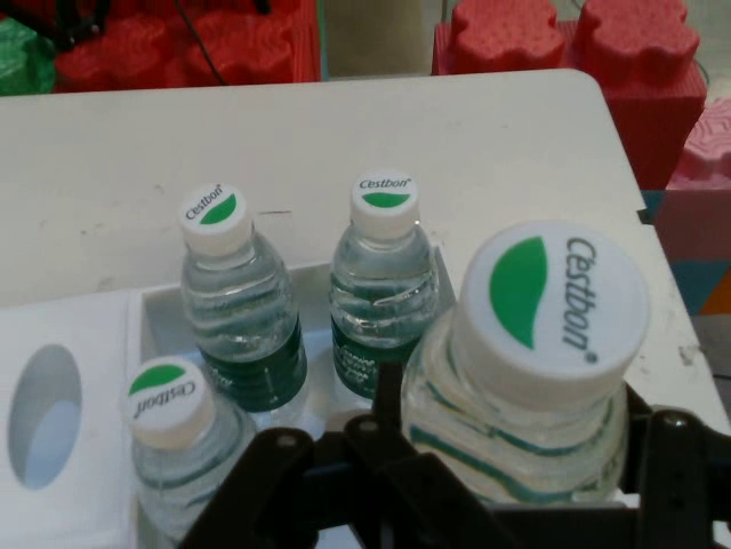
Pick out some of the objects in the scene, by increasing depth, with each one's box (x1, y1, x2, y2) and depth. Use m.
1. white plastic tray: [128, 248, 455, 549]; 0.440 m
2. large red building block: [433, 0, 706, 190]; 0.778 m
3. green plastic bag: [0, 18, 55, 96]; 0.788 m
4. large pink building block: [654, 98, 731, 261]; 0.949 m

